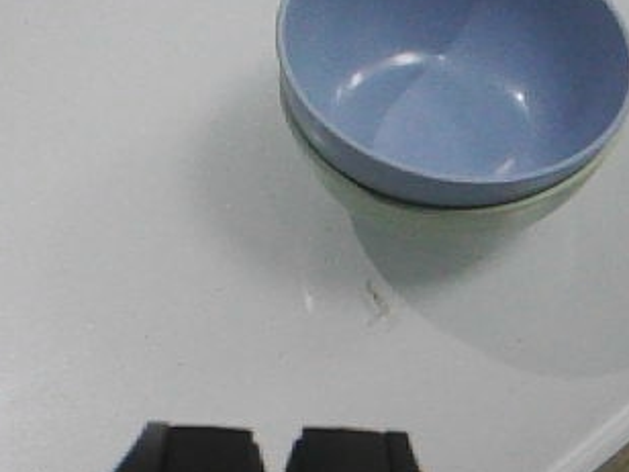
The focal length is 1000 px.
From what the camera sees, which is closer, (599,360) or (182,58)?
(599,360)

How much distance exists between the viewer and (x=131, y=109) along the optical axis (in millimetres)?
460

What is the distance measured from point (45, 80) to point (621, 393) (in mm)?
291

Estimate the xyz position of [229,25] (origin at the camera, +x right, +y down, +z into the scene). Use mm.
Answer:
(-41, -101, 486)

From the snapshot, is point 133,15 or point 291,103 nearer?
point 291,103

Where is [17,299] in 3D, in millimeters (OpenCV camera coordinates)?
(-122, 26, 407)

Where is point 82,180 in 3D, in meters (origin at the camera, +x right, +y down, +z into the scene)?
(-0.102, -0.024, 0.438)

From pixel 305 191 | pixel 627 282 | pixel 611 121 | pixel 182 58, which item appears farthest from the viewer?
pixel 182 58

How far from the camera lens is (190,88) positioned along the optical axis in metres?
0.465

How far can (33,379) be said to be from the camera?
387 mm

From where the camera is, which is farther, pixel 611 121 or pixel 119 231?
pixel 119 231

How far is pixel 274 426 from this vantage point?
1.220ft

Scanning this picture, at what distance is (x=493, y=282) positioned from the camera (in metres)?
0.401

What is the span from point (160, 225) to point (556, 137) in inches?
6.54

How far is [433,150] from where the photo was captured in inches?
16.30

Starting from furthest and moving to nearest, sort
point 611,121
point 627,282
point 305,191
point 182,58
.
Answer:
1. point 182,58
2. point 305,191
3. point 627,282
4. point 611,121

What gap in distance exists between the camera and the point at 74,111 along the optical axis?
0.461 meters

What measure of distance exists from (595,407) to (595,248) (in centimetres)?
6.9

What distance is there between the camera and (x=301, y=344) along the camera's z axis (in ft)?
1.279

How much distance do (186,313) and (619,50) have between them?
19.4 cm

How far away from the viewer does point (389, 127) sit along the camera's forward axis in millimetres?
418

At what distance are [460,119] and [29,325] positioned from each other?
0.197 meters

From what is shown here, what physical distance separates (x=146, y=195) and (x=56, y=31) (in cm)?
11.3
